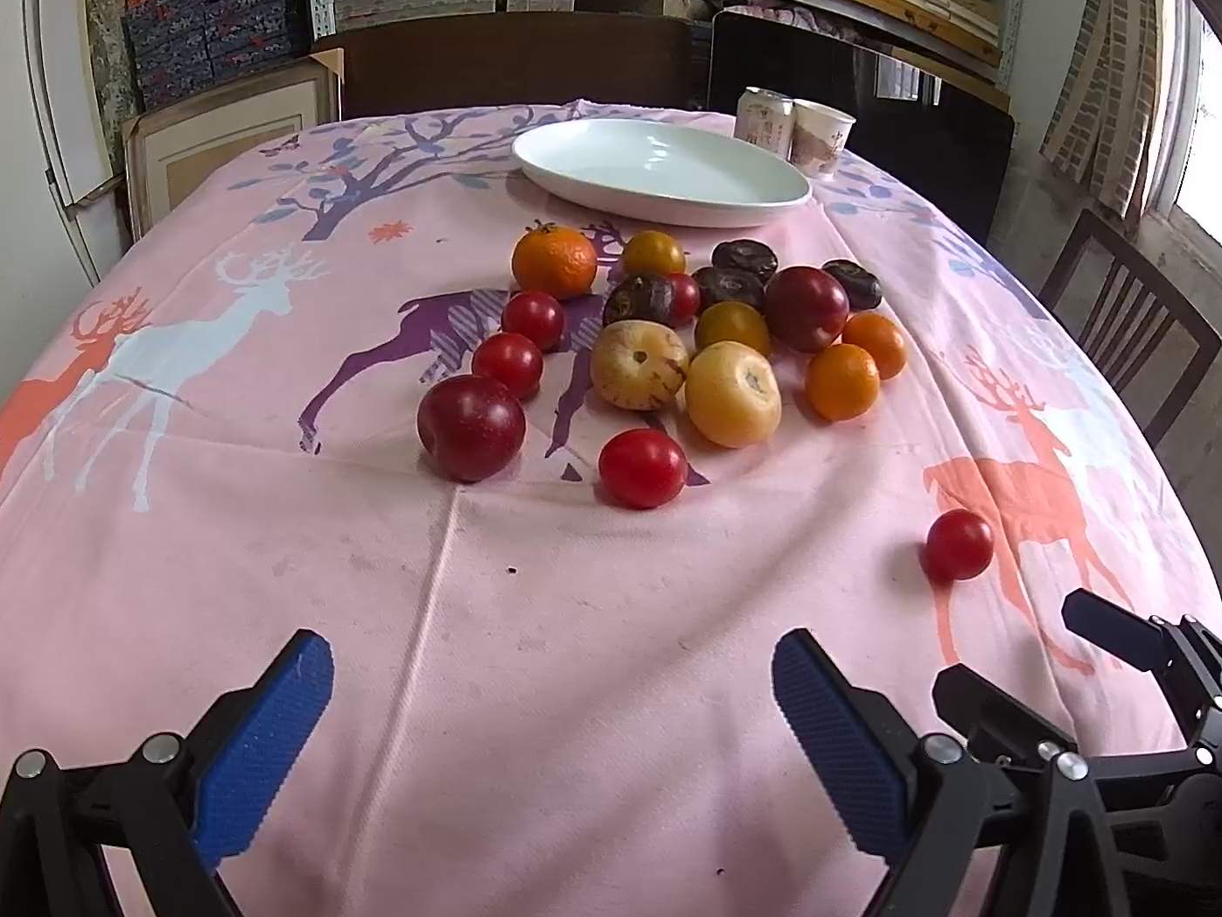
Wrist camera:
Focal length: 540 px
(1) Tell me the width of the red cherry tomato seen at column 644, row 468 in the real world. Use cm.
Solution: 3.0 cm.
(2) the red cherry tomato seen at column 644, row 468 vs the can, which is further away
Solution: The can.
